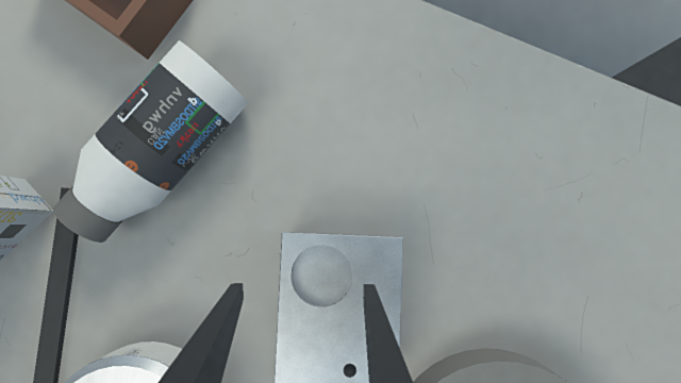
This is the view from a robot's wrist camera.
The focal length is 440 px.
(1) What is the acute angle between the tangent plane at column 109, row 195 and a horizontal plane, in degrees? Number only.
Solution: 38
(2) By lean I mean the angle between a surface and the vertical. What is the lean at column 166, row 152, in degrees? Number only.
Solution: 45
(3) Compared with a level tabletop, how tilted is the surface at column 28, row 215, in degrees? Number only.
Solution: 90
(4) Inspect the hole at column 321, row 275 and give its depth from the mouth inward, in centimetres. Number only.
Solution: 0.4
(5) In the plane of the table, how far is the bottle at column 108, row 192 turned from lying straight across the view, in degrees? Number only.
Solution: 49
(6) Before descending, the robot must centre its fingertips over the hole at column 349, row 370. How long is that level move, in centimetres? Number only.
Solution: 5.1
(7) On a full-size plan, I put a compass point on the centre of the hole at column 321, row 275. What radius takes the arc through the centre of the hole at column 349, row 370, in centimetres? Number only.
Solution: 4.7
